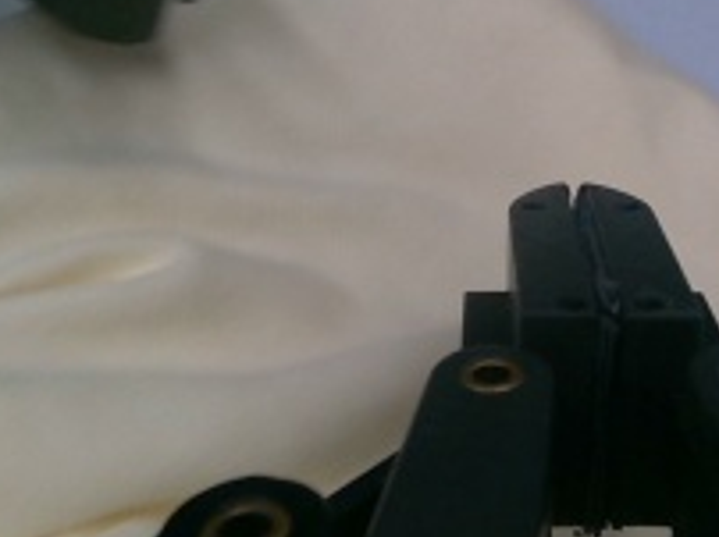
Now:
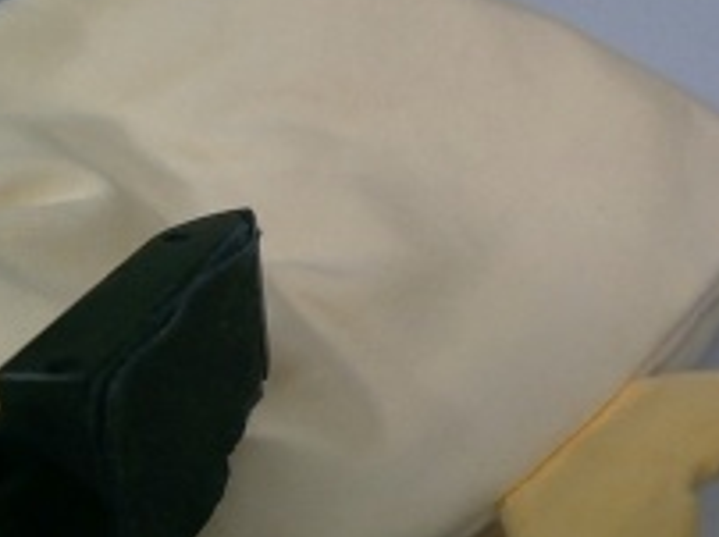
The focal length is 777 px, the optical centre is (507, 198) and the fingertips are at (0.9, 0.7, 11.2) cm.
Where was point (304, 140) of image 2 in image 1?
[423, 209]
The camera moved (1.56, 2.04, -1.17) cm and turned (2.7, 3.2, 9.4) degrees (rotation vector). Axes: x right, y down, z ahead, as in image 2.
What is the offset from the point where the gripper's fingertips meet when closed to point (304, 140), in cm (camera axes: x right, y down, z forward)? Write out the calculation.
Same point in image 1: (423, 209)
Lens distortion: small
Corrected for the turn = (423, 209) rotated by (-2.7, -3.2, -9.4) degrees = (385, 263)
Parallax in y = 263 - 140 = 123 px
Pixels from centre = 263 - 198 = 65 px
Depth = (focal length * move down - pixels from centre * move ahead) / parallax = (777 * 2.04 - 65 * (-1.17)) / 123 = (1585.08 - (-76.05)) / 123 = 1661.13 / 123 = 13.5 cm
Right of the camera = (x - centre x) * depth / focal length = (304 - 507) * 13.5 / 777 = -3.5 cm
Down from the camera = (y - centre y) * depth / focal length = (140 - 198) * 13.5 / 777 = -1.0 cm
Offset = (right, down, depth) - fingertips = (-3.5, -1.0, 13.5) - (0.9, 0.7, 11.2) = (-4.4, -1.7, 2.3) cm
Would the fingertips close on that exact spot? no
